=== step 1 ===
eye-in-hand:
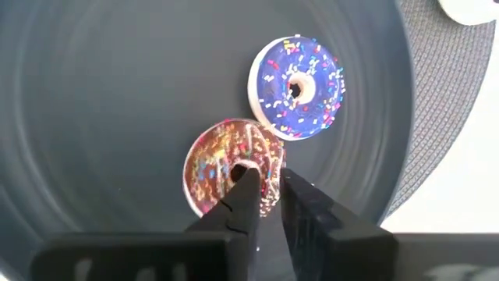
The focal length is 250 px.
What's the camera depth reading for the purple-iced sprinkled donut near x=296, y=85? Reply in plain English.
Close to 0.118 meters.
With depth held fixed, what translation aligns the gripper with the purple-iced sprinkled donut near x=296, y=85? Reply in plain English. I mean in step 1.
0.011 meters right and 0.038 meters up, roughly.
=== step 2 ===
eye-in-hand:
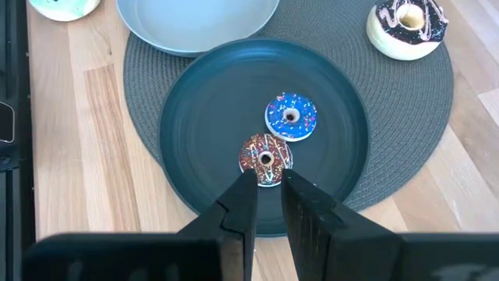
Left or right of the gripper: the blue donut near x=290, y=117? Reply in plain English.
Right, as far as I can tell.
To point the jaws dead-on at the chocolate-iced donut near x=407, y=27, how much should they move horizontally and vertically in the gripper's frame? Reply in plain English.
Slide 0.160 meters right and 0.075 meters up.
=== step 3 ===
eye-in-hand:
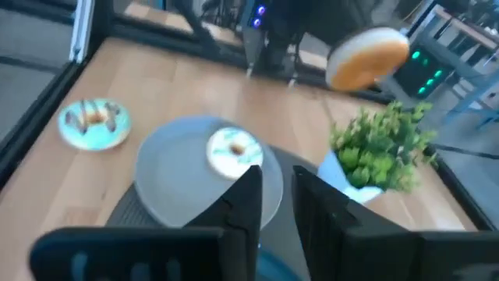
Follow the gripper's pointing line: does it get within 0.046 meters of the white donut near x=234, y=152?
no
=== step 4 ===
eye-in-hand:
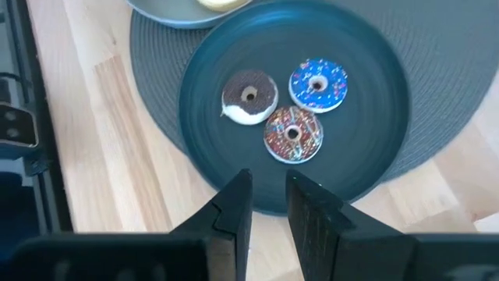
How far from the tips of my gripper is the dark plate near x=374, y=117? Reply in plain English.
About 0.148 meters straight-line.
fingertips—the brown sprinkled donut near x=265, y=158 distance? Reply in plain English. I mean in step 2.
0.123 meters, roughly.
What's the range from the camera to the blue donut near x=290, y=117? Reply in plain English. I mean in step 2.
It's about 0.248 meters away.
